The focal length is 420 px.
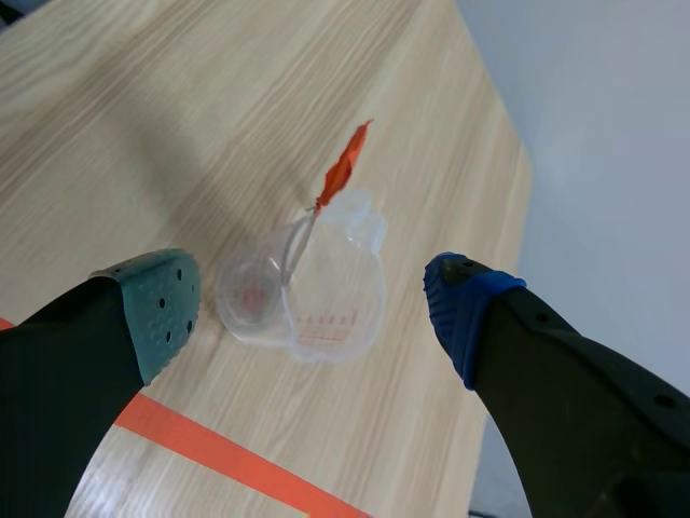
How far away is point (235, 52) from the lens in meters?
0.324

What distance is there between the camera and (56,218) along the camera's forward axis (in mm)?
225

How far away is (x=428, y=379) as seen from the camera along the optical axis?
18.41 inches

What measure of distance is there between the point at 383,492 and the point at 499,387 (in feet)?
1.151

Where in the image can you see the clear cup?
(307, 285)

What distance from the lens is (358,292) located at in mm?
297

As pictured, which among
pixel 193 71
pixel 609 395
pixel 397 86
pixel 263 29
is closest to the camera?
pixel 609 395

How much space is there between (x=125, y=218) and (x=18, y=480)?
0.204 m

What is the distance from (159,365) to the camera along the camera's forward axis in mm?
112

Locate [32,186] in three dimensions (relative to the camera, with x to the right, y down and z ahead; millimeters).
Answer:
(-168, -37, 219)

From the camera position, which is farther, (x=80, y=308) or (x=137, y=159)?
(x=137, y=159)

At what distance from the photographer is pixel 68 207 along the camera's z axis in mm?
230

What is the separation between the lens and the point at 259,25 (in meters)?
0.345

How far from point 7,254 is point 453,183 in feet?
1.551

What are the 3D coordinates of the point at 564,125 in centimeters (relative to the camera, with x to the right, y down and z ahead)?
(35.9, -22.1, 70.6)

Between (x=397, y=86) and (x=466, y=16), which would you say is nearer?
(x=397, y=86)

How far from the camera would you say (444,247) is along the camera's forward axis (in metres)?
0.521
